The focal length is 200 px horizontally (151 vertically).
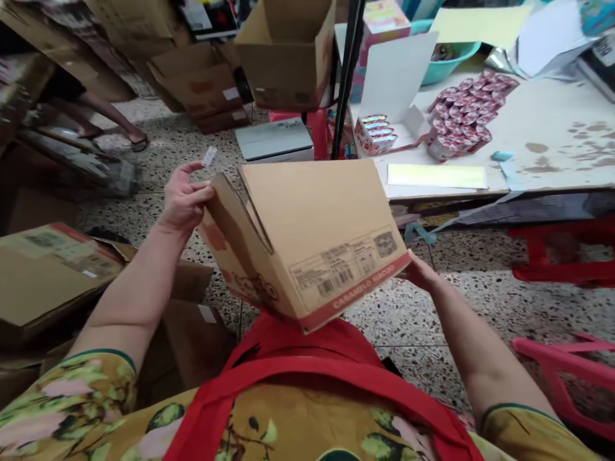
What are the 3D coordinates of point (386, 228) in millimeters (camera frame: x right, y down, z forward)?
(164, -5, 424)

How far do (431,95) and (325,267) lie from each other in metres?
0.99

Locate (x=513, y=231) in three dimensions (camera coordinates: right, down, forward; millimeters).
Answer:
(1126, 10, 1132)

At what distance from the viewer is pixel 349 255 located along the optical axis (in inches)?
13.63

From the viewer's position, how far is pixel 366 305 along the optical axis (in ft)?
3.74

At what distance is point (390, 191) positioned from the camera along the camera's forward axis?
2.125ft

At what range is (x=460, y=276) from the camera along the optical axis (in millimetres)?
1189

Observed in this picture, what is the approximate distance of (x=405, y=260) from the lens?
1.484ft

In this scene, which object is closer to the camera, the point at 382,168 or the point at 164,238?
the point at 164,238

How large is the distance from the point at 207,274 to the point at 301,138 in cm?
107.5

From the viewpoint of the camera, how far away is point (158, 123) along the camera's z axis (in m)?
1.55

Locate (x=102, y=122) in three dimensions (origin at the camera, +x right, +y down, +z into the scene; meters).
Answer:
(-1.546, -1.071, 1.465)

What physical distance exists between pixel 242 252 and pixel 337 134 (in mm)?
959

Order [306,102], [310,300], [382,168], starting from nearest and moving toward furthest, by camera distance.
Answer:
[310,300] → [382,168] → [306,102]

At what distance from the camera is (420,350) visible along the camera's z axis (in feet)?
3.49

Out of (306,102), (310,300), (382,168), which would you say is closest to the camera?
(310,300)

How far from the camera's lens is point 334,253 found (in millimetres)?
325

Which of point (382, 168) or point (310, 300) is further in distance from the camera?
point (382, 168)

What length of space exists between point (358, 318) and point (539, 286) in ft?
3.34

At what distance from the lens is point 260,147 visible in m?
0.87

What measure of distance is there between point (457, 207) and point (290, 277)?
0.82 meters

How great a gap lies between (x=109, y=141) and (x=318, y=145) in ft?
5.51
